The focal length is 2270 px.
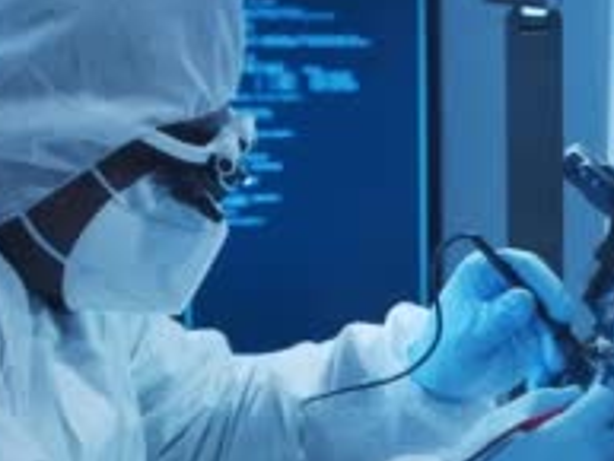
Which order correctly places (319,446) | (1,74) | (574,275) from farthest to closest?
(574,275) > (319,446) > (1,74)

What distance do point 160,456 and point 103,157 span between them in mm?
579

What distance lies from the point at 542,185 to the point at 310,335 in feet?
4.15

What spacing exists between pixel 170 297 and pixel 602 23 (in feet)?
6.16

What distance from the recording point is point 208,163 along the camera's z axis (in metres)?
1.71

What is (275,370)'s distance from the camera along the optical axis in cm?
219

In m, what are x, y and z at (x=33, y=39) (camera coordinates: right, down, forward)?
(-0.19, -0.14, 1.63)

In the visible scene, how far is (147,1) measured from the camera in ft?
5.42

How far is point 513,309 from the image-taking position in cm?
196

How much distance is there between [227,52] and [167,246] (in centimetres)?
15

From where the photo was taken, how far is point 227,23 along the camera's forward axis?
171 cm

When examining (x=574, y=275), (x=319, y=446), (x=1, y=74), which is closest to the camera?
(x=1, y=74)

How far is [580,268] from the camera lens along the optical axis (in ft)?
11.2

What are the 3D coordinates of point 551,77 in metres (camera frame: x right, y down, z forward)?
(0.22, -0.14, 2.02)

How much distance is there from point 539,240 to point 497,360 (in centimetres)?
12

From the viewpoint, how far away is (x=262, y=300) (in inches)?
129

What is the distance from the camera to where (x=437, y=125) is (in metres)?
3.27

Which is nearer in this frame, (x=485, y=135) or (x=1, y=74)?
(x=1, y=74)

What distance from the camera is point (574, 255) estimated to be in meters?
3.42

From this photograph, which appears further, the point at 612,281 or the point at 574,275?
the point at 574,275

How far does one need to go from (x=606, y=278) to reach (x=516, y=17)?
38 cm

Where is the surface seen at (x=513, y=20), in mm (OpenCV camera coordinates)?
(184, -187, 2019)
